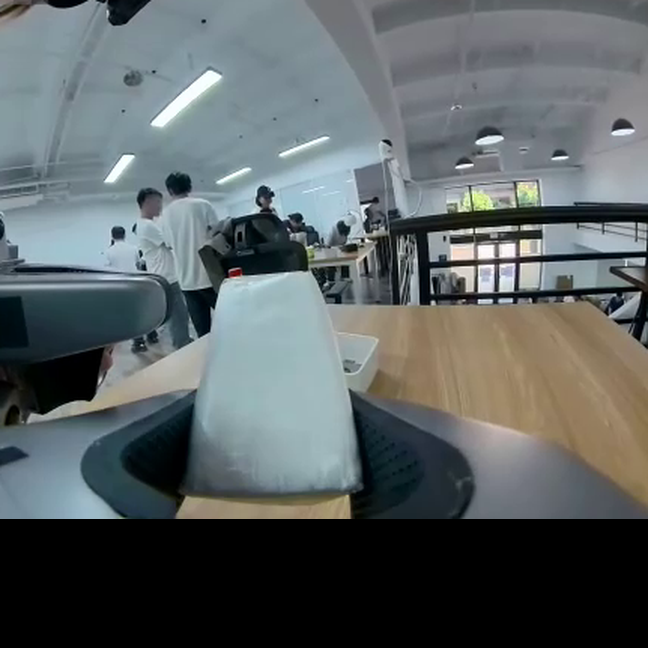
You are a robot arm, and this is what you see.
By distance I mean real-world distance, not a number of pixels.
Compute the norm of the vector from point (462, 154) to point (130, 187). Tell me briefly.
Straight-line distance, point (462, 154) to point (130, 187): 8.33 m.

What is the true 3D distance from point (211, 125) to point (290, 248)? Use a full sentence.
A straight line from point (211, 125) to point (290, 248) would be 4.61 m long.

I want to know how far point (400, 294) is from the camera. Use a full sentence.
The camera sees point (400, 294) at a depth of 1.31 m.

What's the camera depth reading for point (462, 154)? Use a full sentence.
The z-distance from the camera to point (462, 154) is 5.47 m.

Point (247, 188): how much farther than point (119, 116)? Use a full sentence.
With point (119, 116) set to zero depth, point (247, 188) sits at 3.42 m.

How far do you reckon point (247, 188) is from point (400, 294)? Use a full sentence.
Between point (247, 188) and point (400, 294), the distance is 5.74 m.

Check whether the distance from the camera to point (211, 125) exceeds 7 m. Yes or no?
No

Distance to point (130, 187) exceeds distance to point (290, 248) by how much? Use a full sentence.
Point (130, 187) is farther from the camera than point (290, 248) by 3.19 m.

